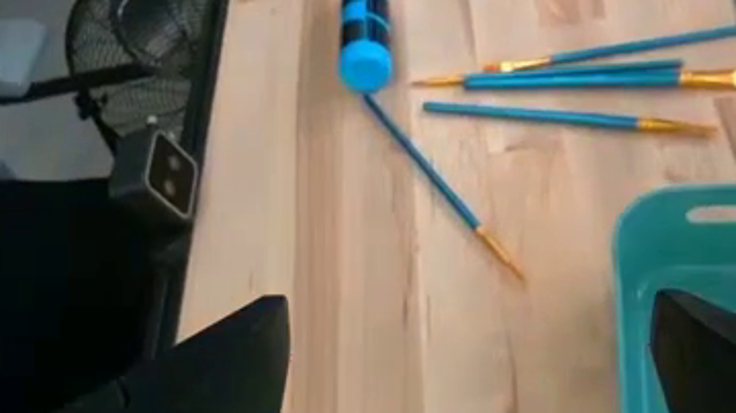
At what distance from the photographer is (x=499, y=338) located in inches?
12.97

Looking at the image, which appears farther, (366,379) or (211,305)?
(211,305)

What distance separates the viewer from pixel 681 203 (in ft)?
0.931

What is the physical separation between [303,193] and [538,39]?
0.179 meters

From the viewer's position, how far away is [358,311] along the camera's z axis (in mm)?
360

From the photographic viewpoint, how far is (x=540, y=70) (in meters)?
0.409

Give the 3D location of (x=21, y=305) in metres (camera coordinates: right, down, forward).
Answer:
(-0.298, 0.086, 0.599)

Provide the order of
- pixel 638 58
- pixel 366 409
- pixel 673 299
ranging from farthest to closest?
1. pixel 638 58
2. pixel 366 409
3. pixel 673 299

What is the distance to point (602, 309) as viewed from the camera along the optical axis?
32.2 centimetres

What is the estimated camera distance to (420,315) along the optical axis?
1.141 ft

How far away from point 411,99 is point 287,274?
0.137 meters

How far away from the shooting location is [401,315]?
351 mm

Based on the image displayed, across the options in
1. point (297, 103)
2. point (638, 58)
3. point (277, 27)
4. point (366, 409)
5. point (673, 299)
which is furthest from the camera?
point (277, 27)

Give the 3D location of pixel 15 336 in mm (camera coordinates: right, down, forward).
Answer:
(-294, 109, 581)

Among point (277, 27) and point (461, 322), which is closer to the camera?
point (461, 322)

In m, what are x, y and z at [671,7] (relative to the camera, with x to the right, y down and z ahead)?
(0.193, -0.126, 0.408)

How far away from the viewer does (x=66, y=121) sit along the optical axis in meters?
1.828

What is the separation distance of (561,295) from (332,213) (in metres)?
0.142

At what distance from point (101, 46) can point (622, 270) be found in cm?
111.8

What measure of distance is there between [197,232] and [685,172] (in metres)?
0.287

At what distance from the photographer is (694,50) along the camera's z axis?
385 millimetres

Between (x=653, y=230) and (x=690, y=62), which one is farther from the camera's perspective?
(x=690, y=62)

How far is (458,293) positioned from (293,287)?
0.310 feet
